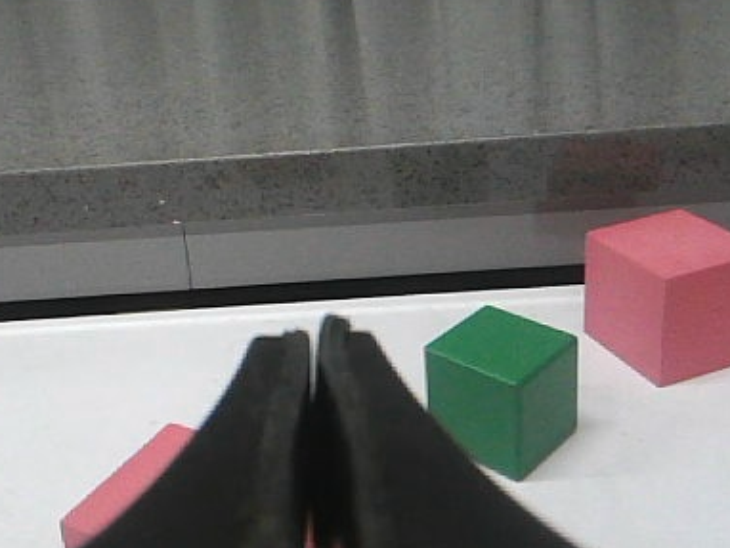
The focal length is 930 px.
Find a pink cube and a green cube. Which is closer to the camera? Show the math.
Pink cube: at (677, 281), depth ≈ 43.9 cm
Green cube: at (503, 371), depth ≈ 39.5 cm
Compare the depths: 39.5 < 43.9
Closer to the camera: green cube
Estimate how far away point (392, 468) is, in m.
0.08
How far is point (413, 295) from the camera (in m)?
0.57
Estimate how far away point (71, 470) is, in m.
0.44
